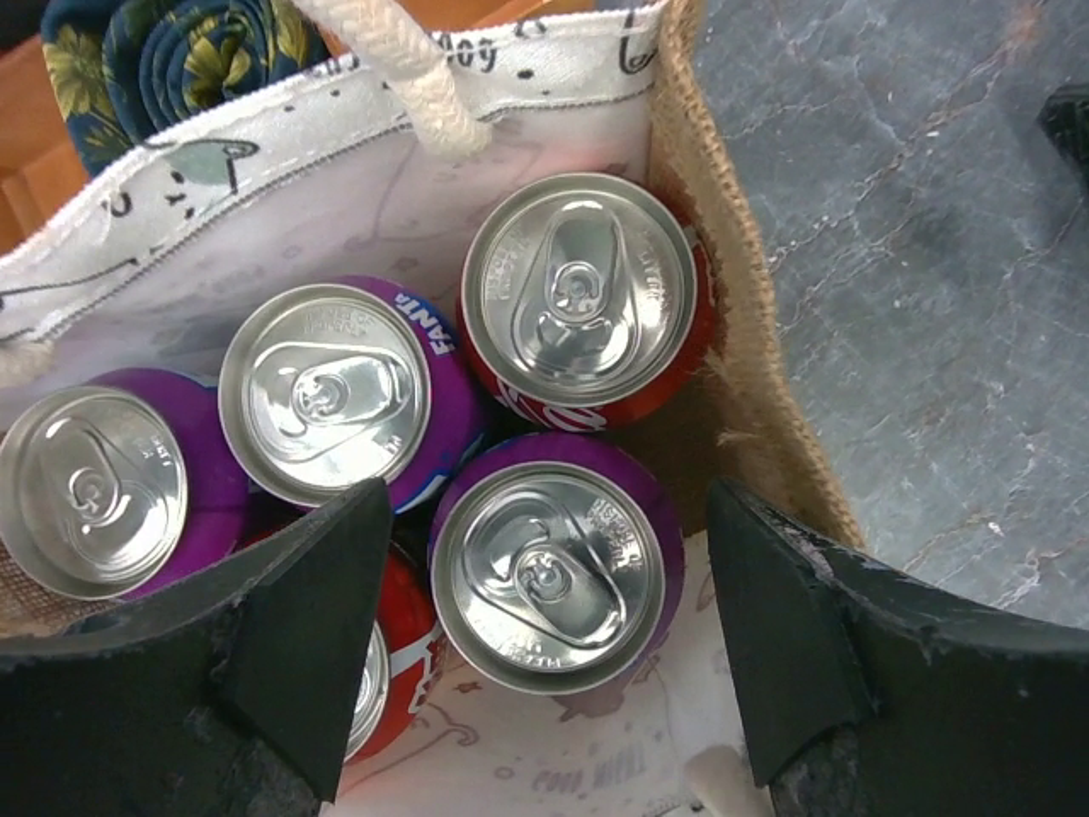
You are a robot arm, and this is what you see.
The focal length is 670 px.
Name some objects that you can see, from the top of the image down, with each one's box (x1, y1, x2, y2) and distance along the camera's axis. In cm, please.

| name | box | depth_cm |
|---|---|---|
| rolled blue floral cloth | [41, 0, 328, 175] | 23.8 |
| fabric storage basket | [0, 0, 861, 817] | 14.9 |
| red soda can | [458, 174, 716, 432] | 15.1 |
| purple soda can | [220, 277, 487, 512] | 16.0 |
| purple soda can | [0, 368, 248, 601] | 16.5 |
| purple soda can | [430, 432, 684, 696] | 15.1 |
| red soda can | [345, 543, 448, 764] | 16.3 |

